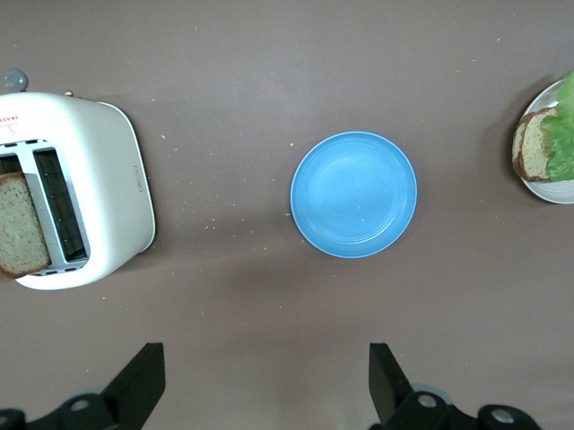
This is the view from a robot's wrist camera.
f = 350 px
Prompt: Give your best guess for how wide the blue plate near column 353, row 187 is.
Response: ~7.8 inches

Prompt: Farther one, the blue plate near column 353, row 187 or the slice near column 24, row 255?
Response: the blue plate

